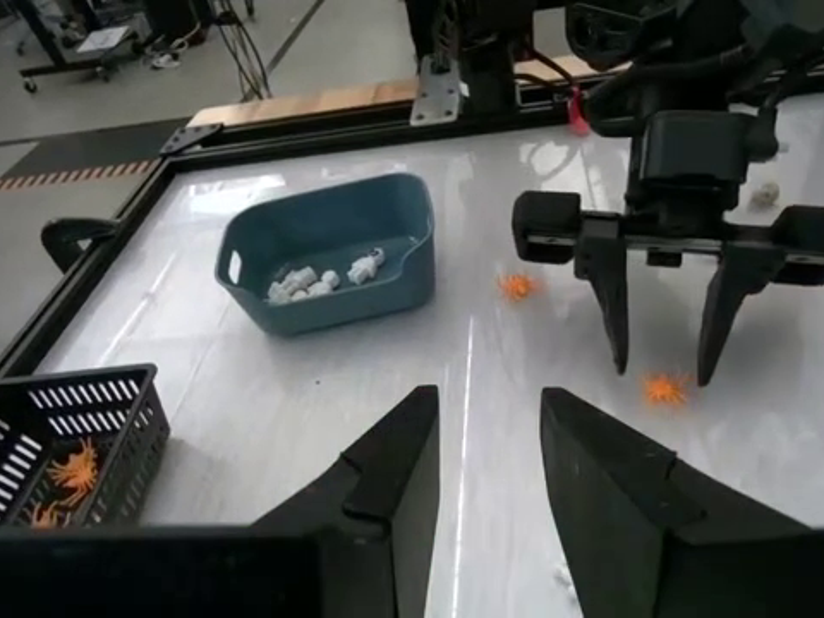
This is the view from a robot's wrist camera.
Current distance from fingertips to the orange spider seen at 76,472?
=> Approx. 0.34 metres.
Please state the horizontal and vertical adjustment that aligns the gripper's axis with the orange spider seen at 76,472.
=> 0.24 metres left / 0.15 metres down.
